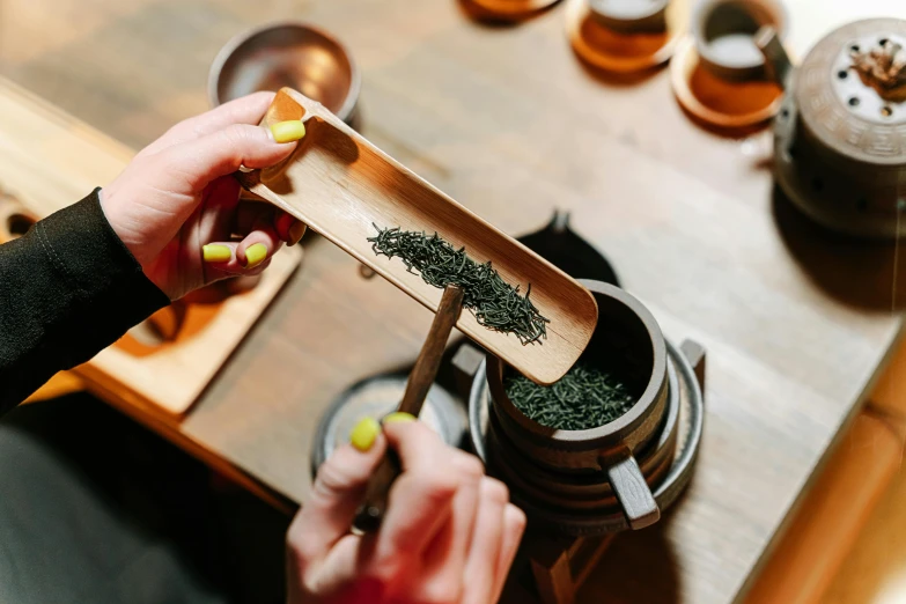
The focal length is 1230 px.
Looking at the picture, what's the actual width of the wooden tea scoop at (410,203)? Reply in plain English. The width across the wooden tea scoop at (410,203) works out to 4.8cm.
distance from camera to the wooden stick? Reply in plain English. The wooden stick appears at a camera distance of 53.8cm.
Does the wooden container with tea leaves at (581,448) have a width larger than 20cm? No
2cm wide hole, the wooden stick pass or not Yes
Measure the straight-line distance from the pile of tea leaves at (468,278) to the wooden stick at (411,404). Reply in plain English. The straight-line distance between the pile of tea leaves at (468,278) and the wooden stick at (411,404) is 7.6cm.
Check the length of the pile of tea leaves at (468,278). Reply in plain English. From one end to the other, the pile of tea leaves at (468,278) is roughly 9.6cm.
